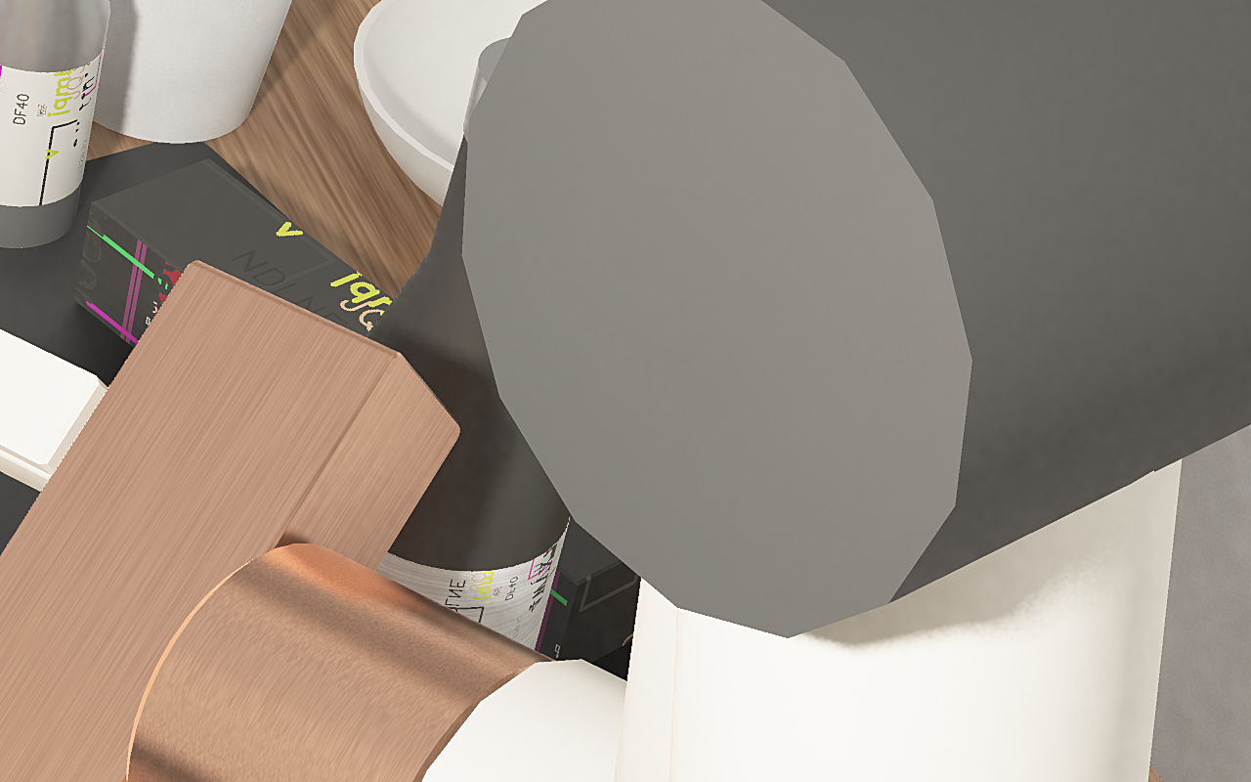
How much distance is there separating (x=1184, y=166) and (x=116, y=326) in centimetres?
62.4

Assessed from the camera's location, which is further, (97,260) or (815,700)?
(97,260)

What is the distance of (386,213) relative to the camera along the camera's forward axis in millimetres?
1245

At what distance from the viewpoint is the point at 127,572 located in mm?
834

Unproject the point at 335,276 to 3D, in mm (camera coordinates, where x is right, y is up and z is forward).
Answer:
(-81, 32, 1149)

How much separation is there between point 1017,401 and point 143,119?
0.71 metres

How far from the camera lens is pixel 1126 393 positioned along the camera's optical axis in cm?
58.2

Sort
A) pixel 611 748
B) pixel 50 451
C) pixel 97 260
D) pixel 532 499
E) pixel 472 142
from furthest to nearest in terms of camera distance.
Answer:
pixel 97 260
pixel 532 499
pixel 50 451
pixel 611 748
pixel 472 142

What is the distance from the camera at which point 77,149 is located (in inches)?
46.46

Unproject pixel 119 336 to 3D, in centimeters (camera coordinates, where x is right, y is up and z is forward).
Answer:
(-14.4, 1.5, 116.6)

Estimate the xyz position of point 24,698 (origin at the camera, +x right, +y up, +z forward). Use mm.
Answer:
(-122, -62, 829)

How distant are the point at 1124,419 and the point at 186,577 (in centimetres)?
29.5

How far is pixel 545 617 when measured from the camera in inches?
42.42

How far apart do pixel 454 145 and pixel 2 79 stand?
0.569 ft

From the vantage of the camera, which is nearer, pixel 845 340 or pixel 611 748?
pixel 845 340

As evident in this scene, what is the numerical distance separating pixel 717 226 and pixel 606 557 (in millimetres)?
503

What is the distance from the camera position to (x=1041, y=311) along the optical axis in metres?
0.56

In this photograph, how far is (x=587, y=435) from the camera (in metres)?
0.61

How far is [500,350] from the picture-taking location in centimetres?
61.9

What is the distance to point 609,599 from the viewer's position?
42.63 inches

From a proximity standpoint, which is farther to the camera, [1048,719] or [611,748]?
[611,748]

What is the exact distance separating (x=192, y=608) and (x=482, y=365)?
0.11 meters

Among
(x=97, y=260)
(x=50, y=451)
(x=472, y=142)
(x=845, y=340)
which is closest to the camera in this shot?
(x=845, y=340)
